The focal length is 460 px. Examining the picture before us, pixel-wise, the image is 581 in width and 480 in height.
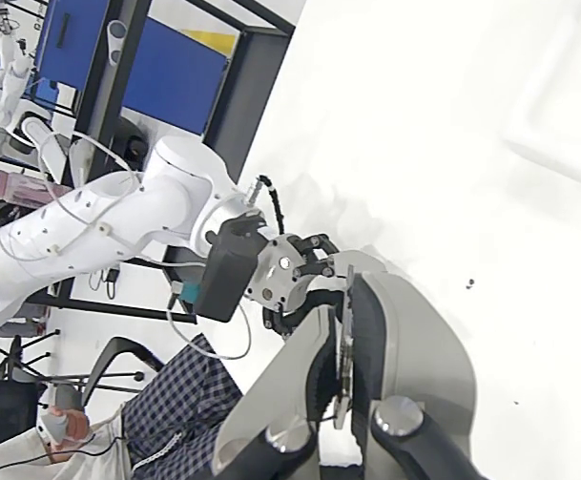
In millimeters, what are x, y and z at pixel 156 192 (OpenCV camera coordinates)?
(-137, -45, 489)

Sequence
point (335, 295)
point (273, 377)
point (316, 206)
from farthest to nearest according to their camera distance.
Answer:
point (316, 206), point (335, 295), point (273, 377)

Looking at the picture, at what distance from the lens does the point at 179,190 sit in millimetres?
487

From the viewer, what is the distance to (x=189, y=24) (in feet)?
10.31

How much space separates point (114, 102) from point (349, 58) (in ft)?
2.01

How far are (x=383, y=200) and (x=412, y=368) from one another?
406 millimetres

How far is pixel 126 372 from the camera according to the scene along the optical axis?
2621mm

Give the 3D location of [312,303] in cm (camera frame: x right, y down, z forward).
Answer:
(1.6, 6.4, 44.9)

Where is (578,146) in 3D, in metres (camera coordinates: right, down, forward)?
(0.188, -0.064, 0.287)

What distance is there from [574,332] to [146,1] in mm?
1000

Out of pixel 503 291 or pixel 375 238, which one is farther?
pixel 375 238

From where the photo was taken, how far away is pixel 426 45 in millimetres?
488

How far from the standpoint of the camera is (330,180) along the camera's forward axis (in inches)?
22.54

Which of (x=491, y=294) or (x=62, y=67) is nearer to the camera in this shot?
(x=491, y=294)

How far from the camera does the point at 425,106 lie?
469 millimetres

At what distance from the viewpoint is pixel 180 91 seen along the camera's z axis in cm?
228.4

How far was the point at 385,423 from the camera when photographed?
80 millimetres

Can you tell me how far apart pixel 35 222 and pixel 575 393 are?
53.0cm

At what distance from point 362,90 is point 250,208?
208 mm

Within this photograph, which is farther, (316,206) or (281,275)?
(316,206)

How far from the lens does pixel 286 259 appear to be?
44.8cm

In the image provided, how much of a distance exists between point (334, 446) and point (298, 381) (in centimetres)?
40.9

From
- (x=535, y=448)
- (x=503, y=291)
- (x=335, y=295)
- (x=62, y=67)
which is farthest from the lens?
(x=62, y=67)
